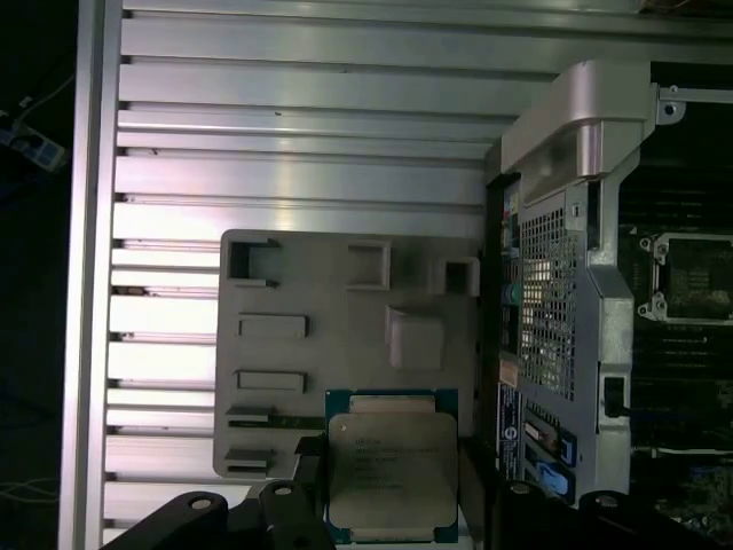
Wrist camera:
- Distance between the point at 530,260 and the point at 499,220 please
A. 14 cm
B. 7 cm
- B. 7 cm
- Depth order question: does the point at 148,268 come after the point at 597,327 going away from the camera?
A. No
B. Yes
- B. Yes
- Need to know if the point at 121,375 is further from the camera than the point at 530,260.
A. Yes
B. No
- A. Yes
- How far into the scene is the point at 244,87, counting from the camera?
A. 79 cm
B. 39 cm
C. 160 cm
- B. 39 cm
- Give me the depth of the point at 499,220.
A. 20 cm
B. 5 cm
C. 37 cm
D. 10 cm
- C. 37 cm
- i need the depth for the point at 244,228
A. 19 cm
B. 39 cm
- B. 39 cm
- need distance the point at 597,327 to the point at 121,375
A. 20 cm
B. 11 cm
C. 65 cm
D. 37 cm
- D. 37 cm
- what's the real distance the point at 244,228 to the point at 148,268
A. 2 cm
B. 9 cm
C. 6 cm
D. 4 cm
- B. 9 cm
